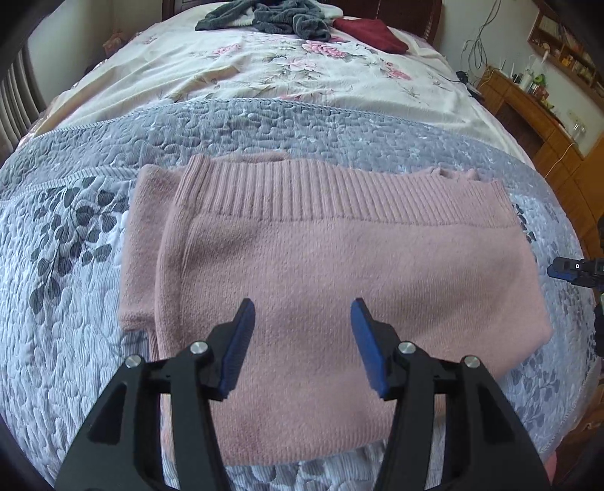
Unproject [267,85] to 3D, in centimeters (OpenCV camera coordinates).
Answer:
(-6.3, -28.7, 33.2)

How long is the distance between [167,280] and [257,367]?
86 millimetres

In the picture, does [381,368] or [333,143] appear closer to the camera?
[381,368]

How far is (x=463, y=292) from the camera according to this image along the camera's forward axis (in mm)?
191

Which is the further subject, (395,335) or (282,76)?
(282,76)

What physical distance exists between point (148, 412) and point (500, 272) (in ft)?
1.13

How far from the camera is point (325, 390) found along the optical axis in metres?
0.14

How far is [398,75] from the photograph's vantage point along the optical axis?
1.705ft

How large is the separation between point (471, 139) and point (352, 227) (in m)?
0.46

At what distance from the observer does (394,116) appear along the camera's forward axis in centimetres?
37.1

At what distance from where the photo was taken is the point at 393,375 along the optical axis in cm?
6.8

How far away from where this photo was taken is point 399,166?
30.5 centimetres

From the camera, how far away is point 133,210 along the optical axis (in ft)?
0.52

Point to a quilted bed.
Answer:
[76, 264]

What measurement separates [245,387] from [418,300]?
15.2cm

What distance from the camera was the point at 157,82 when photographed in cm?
31.0

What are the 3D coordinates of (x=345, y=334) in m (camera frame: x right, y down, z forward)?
(0.032, 0.065, 0.165)

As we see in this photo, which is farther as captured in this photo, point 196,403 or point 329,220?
point 329,220
